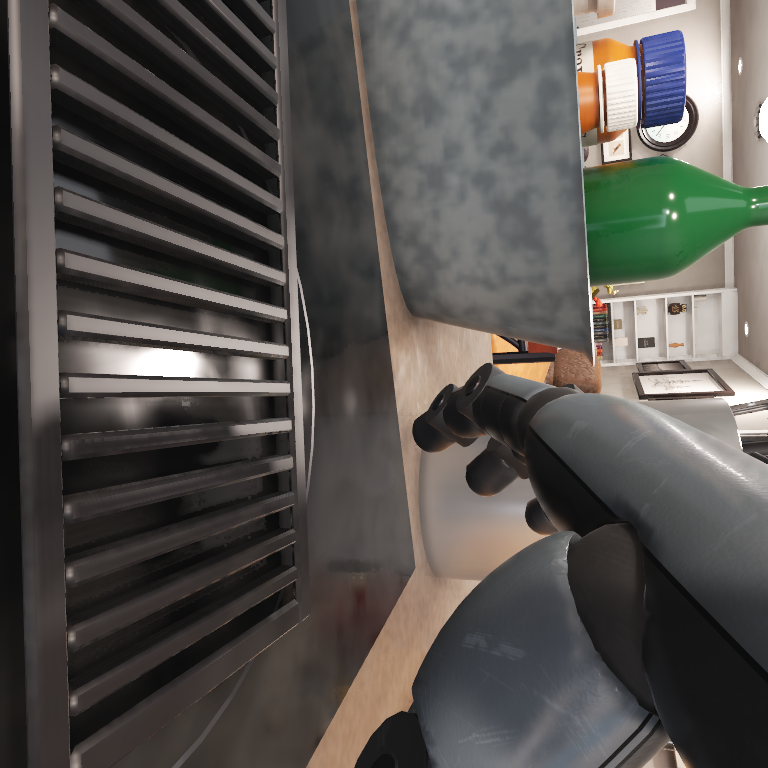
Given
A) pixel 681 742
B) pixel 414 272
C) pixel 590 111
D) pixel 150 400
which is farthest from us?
pixel 414 272

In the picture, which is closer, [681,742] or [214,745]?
[681,742]

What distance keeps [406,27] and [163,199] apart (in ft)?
0.754

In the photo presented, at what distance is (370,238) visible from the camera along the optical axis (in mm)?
313

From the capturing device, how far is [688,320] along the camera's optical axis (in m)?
6.773

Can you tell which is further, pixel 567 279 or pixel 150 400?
pixel 567 279

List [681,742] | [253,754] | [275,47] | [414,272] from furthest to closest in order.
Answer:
[414,272]
[275,47]
[253,754]
[681,742]

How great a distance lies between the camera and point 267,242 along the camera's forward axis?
201 millimetres

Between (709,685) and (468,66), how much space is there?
12.60 inches

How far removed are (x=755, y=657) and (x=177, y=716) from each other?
14.5 centimetres

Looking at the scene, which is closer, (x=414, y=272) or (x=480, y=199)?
(x=480, y=199)

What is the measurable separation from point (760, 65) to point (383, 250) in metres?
6.251

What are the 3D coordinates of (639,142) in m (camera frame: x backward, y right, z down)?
(-6.575, 2.734, -2.585)

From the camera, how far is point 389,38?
32.8 cm

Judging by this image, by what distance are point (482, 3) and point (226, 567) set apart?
292mm

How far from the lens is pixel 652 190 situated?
1.104ft

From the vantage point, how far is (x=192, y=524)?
0.157m

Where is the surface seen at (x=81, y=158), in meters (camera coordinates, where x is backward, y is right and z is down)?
(-0.129, -0.064, -0.047)

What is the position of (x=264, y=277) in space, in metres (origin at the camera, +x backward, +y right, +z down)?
(-0.197, -0.038, -0.034)

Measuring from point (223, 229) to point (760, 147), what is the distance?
6.337 m

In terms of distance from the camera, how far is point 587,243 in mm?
351

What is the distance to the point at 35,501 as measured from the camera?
0.372 feet

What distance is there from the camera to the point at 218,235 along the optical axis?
0.609 feet
